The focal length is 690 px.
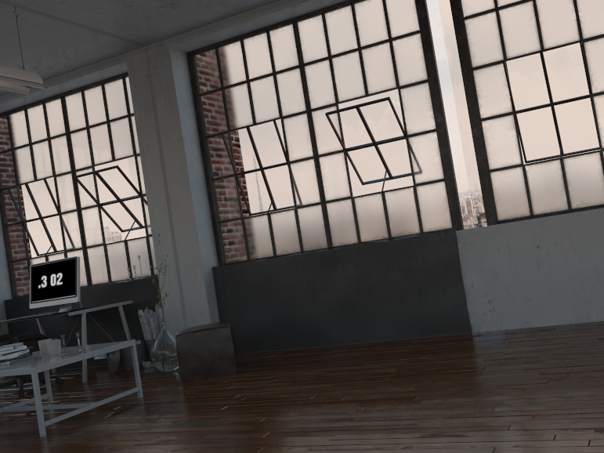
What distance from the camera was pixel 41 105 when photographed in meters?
8.27

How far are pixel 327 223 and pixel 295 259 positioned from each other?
46 cm

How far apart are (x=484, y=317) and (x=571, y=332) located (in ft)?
2.79

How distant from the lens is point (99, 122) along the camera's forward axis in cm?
789

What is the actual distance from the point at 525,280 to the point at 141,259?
412 cm

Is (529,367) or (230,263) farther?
(230,263)

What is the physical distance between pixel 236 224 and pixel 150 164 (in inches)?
43.1

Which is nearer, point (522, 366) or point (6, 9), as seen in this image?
point (522, 366)

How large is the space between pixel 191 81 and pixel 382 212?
2502 millimetres

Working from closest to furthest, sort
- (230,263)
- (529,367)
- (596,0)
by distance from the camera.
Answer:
(529,367)
(596,0)
(230,263)

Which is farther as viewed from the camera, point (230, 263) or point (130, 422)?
point (230, 263)

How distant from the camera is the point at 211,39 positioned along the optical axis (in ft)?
23.0

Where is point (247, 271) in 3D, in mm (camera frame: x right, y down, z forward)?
(-546, 448, 6917)

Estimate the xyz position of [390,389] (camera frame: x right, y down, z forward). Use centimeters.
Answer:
(54, 99, 423)

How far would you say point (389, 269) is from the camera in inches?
247

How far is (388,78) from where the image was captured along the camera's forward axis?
6.37 m

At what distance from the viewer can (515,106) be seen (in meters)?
5.86

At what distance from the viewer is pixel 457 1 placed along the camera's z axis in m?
6.03

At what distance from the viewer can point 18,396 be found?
6.48 meters

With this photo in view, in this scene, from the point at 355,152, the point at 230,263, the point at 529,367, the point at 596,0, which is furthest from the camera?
the point at 230,263

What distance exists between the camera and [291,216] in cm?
686

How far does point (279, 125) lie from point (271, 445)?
34.6 metres

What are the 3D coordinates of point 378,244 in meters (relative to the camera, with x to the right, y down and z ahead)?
(0.70, 0.17, 6.30)
